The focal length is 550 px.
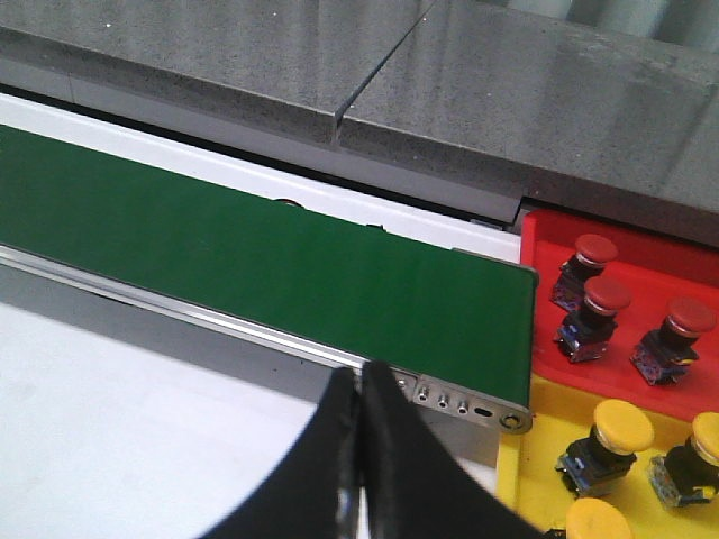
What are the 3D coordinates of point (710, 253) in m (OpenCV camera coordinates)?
(0.377, -0.004, 0.594)

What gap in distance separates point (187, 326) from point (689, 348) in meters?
0.43

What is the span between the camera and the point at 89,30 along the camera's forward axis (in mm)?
715

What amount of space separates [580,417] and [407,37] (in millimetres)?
632

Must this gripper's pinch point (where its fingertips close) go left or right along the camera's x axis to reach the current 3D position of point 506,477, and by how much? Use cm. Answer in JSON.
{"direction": "right", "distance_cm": 9.9}

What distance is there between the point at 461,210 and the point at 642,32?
0.74 meters

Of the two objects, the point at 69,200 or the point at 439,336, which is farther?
the point at 69,200

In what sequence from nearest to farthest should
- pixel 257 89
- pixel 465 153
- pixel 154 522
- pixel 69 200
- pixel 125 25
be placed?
1. pixel 154 522
2. pixel 69 200
3. pixel 465 153
4. pixel 257 89
5. pixel 125 25

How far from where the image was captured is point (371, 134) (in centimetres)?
62.6

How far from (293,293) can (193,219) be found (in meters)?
0.12

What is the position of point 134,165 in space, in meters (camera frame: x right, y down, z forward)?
(-0.215, -0.088, 0.539)

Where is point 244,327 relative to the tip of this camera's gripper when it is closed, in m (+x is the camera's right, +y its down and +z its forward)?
(-0.085, 0.020, 0.287)

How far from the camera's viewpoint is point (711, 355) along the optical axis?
0.53 metres

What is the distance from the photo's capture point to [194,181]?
529mm

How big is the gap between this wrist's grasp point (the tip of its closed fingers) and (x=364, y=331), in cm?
29.4

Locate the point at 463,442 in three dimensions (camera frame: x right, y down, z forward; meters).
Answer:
(0.083, 0.144, 0.429)

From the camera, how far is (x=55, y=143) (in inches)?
21.72

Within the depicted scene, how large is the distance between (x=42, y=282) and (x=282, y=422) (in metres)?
0.26

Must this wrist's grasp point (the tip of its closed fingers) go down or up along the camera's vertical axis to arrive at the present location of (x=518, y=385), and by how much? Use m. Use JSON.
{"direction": "down", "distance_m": 0.058}

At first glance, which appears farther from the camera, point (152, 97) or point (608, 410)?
point (152, 97)

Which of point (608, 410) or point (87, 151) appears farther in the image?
point (87, 151)

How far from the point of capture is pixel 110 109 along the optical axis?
2.400 ft

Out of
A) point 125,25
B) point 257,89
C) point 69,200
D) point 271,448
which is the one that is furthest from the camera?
point 125,25

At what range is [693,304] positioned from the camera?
463 millimetres

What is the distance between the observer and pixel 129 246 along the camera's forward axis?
0.45m

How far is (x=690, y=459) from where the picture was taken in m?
0.38

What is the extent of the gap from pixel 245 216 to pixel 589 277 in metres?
0.32
